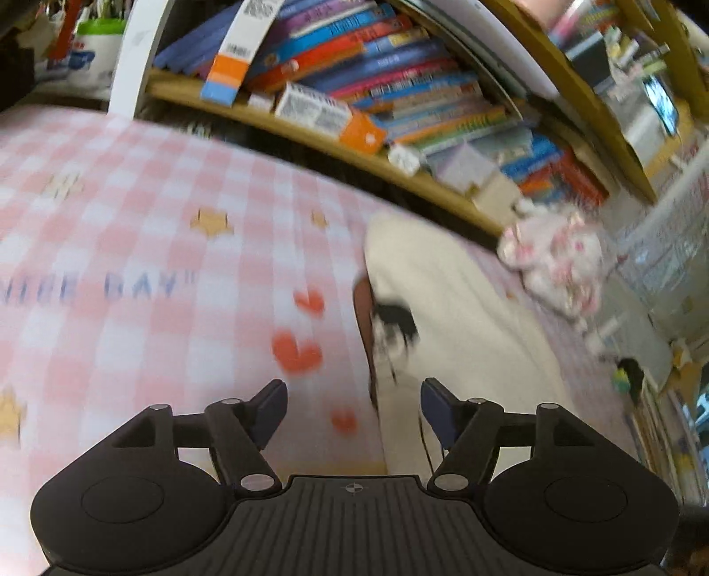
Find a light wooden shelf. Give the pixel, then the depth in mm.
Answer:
(310, 134), 350 mm

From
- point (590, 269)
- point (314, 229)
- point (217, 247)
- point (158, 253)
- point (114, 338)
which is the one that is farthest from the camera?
point (590, 269)

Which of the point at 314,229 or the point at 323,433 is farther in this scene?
the point at 314,229

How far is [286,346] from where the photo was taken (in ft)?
0.64

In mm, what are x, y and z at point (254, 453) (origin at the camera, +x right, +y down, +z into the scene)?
(-23, 34, 68)

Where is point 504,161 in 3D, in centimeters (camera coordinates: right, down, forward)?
(25.0, -23.9, 47.5)

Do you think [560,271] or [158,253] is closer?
[158,253]

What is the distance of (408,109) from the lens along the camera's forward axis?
0.41m

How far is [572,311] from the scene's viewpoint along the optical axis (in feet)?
1.60

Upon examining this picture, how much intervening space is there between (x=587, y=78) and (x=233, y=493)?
1.781 feet

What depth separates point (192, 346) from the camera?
0.16m

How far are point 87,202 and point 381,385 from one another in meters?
0.25

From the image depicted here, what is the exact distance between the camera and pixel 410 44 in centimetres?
32.7

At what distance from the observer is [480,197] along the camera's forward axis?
492 millimetres

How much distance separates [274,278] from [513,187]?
0.43 m

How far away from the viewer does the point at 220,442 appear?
0.231 ft

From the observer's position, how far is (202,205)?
9.32 inches

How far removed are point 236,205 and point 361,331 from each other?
0.489 ft
